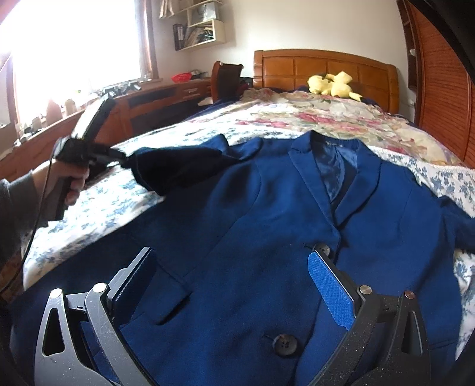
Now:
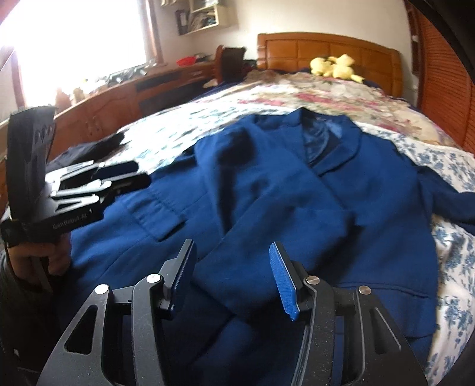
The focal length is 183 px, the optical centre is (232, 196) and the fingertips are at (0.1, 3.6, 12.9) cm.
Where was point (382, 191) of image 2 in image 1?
[410, 232]
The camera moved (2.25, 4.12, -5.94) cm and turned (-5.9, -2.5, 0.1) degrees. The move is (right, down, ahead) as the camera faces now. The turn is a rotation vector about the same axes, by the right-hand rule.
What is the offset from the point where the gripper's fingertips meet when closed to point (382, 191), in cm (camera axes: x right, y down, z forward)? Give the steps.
Same point in image 1: (410, 232)
Lens distortion: too large to triangulate
Estimated depth: about 19.9 cm
Right of the camera: about 21.7 cm
Down from the camera: about -0.8 cm
Offset = (right, down, depth) - fingertips = (21.7, -0.8, 19.9) - (0.1, 3.6, 12.9) = (21.6, -4.4, 7.0) cm
Would closing now pinch that exact spot? no
